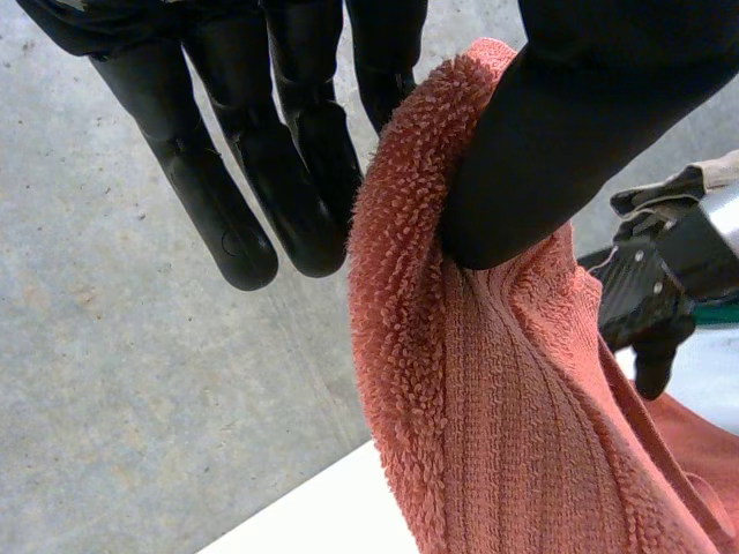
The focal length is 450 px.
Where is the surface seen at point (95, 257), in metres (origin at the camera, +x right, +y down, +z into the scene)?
(-0.401, -0.033, 0.655)

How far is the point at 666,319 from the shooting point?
0.299 metres

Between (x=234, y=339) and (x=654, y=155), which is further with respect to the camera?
(x=654, y=155)

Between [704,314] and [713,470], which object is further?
[704,314]

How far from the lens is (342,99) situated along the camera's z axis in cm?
82.7

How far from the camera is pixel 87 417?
2.074ft

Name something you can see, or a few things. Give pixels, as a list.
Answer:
- towel (486, 381)

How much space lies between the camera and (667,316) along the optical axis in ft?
0.982

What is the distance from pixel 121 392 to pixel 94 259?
0.652ft

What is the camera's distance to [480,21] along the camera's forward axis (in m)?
0.967

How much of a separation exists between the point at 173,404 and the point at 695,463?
64.5cm

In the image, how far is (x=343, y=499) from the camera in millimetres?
622

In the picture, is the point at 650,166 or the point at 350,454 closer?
the point at 350,454

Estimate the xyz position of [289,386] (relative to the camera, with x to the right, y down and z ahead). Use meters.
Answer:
(-0.133, 0.172, 0.742)

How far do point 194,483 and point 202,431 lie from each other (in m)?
0.076

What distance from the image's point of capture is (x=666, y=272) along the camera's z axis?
303 millimetres

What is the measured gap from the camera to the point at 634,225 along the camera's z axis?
62.7 centimetres

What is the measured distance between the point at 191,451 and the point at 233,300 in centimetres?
23.6
